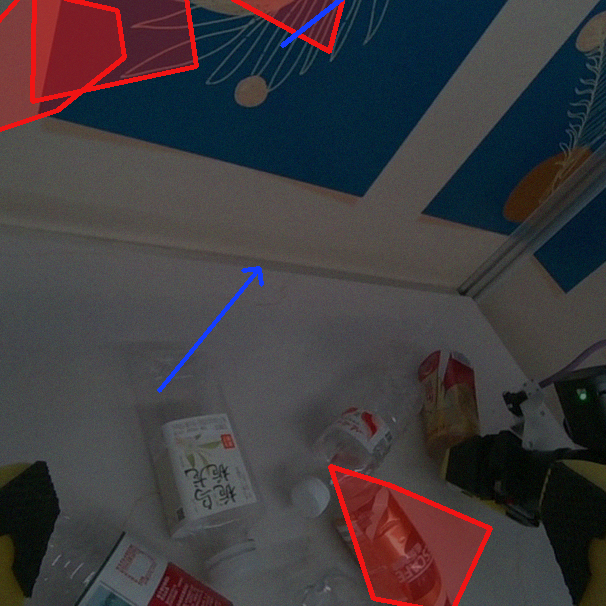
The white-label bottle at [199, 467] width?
Close to 7.2 centimetres.
